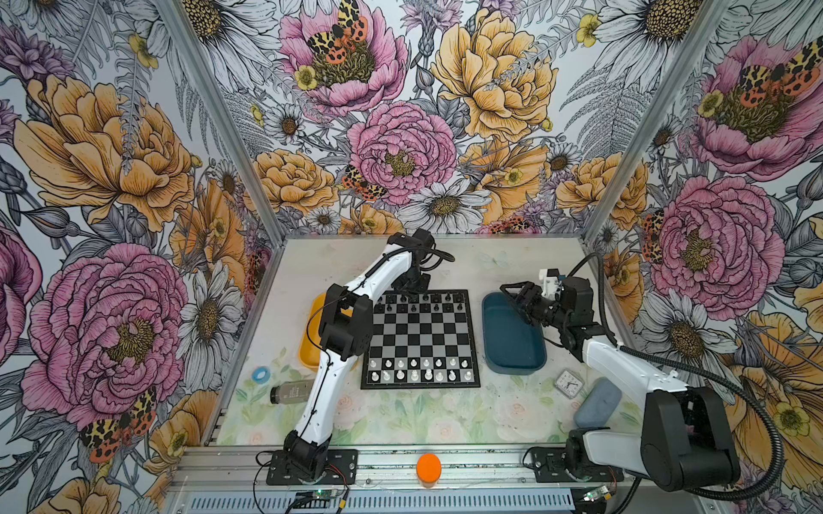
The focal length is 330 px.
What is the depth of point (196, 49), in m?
0.779
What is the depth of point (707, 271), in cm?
76.7
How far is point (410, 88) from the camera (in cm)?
87.4
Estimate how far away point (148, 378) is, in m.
0.677
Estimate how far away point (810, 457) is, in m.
0.567
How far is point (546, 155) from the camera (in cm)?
102.1
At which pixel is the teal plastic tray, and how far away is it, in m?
(514, 344), 0.932 m
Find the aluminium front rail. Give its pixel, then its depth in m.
(219, 467), 0.769 m
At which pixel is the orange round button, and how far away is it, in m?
(428, 467), 0.670 m
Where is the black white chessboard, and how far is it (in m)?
(419, 339), 0.947 m
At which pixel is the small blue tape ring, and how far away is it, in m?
(261, 375), 0.899 m
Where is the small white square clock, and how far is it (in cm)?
(568, 383), 86.3 cm
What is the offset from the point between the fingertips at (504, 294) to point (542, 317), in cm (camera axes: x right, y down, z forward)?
6.0, 4.3, -10.9
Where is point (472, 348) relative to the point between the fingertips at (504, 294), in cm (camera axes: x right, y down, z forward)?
-7.7, 15.6, 5.9
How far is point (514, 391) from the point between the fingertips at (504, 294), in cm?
25.9
